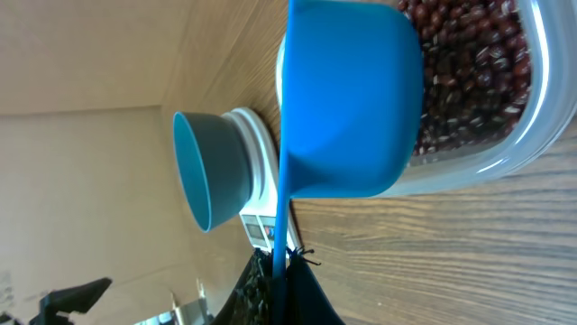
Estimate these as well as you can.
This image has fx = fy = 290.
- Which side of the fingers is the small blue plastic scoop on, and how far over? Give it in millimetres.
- right: 23 millimetres
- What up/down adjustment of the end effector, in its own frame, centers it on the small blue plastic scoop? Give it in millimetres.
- up: 58 millimetres
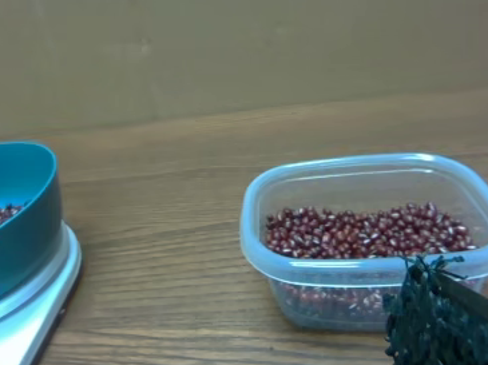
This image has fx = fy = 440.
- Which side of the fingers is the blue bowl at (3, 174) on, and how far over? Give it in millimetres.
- left: 181 millimetres
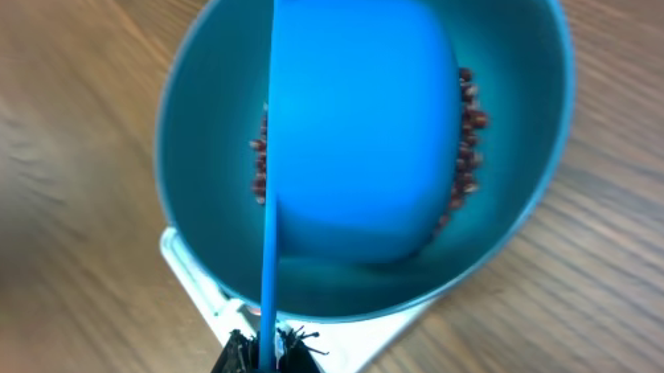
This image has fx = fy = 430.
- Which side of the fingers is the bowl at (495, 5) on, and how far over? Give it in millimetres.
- right: 84 millimetres
